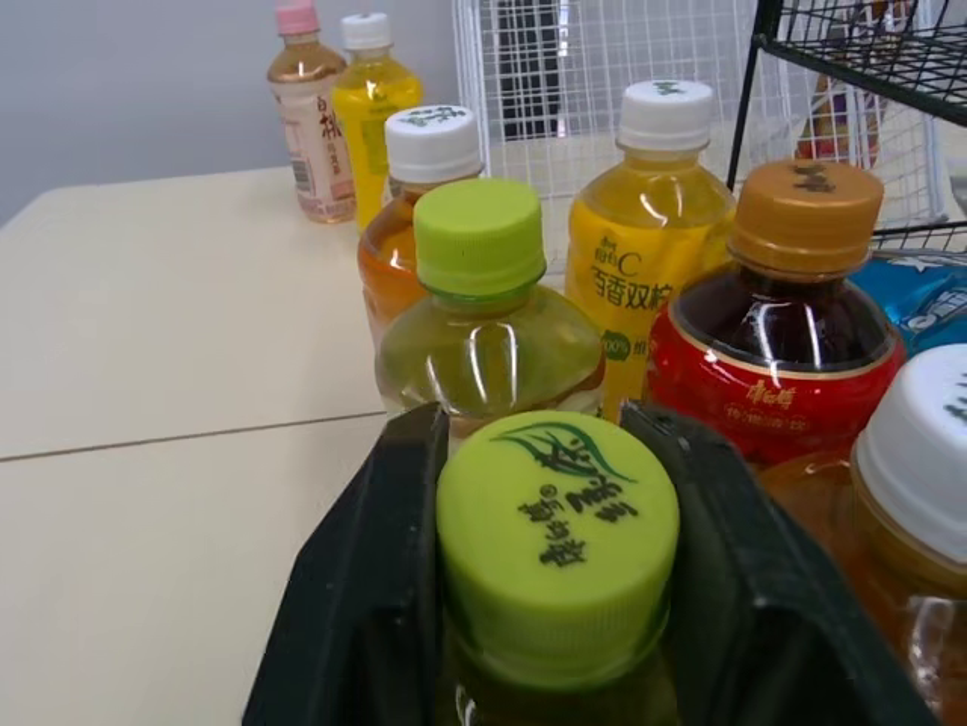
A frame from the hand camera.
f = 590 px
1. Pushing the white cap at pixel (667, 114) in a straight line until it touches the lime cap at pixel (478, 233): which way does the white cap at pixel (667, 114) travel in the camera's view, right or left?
left
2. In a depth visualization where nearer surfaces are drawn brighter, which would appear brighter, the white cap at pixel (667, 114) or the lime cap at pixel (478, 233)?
the lime cap
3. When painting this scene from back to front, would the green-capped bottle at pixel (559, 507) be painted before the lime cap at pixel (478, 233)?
no
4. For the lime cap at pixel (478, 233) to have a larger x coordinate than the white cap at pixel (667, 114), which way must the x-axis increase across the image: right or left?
left
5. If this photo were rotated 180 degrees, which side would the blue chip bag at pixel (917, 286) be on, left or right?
left
